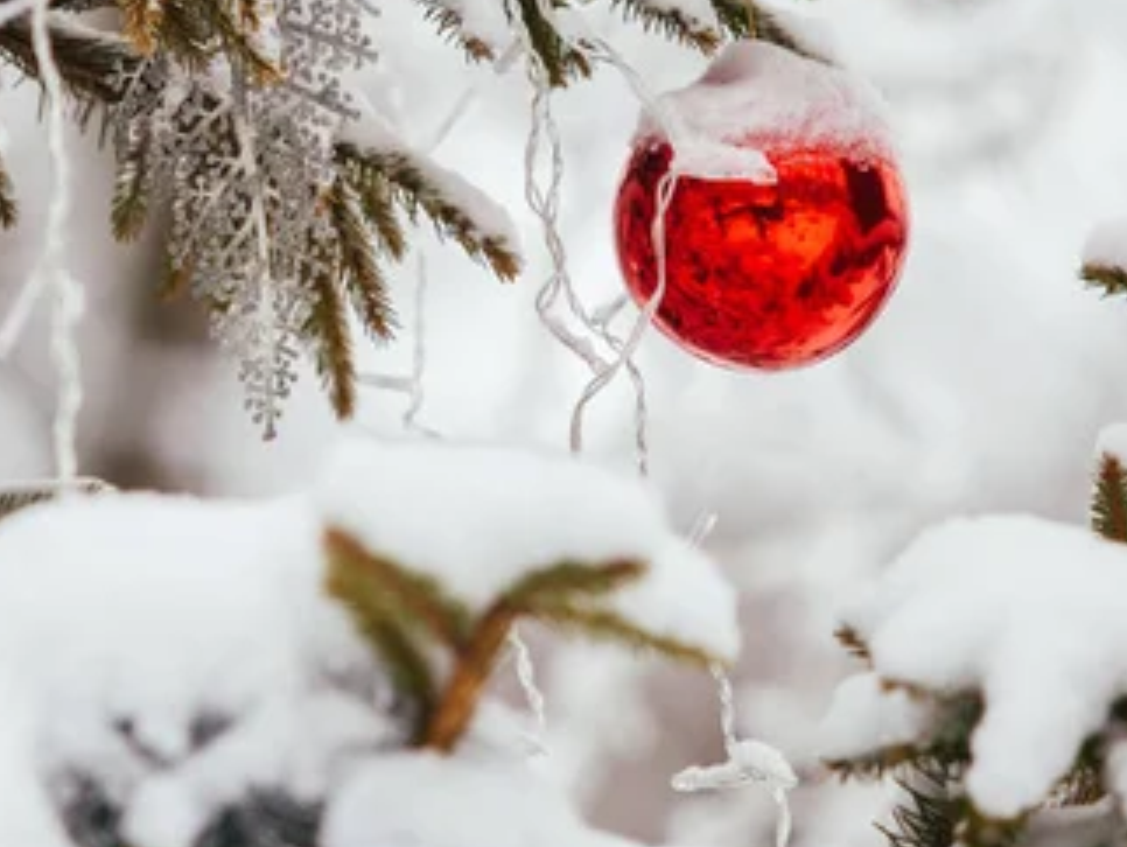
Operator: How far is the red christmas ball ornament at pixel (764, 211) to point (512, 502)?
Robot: About 30 cm
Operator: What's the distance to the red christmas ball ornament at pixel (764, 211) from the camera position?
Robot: About 75 cm
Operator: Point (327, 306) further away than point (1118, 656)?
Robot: Yes
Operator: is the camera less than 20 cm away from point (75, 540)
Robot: No
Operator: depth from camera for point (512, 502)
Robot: About 47 cm
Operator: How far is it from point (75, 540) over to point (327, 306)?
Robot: About 29 cm
